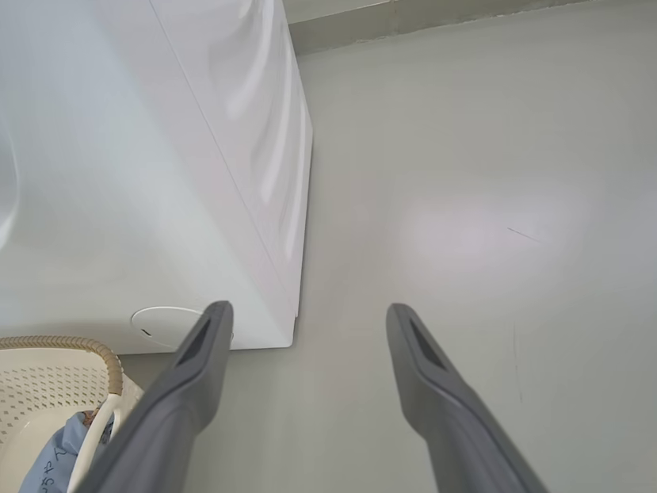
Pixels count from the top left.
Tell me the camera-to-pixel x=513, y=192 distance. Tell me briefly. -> The camera is separated from pixel x=513, y=192 by 53.0 cm.
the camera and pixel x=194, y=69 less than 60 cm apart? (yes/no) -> yes
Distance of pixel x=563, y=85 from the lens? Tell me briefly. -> Pixel x=563, y=85 is at a depth of 66.2 cm.
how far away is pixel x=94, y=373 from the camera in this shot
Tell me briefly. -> Relative to the camera, pixel x=94, y=373 sits at a depth of 37.1 cm.
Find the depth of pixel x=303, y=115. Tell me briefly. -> From the viewpoint of this photo, pixel x=303, y=115 is 60.7 cm away.
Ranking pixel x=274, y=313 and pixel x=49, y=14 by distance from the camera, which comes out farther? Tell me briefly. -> Depth comparison of pixel x=274, y=313 and pixel x=49, y=14: the farther is pixel x=274, y=313.
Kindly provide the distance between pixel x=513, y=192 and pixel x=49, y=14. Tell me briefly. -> A string stretched from pixel x=513, y=192 to pixel x=49, y=14 would measure 52.4 cm.
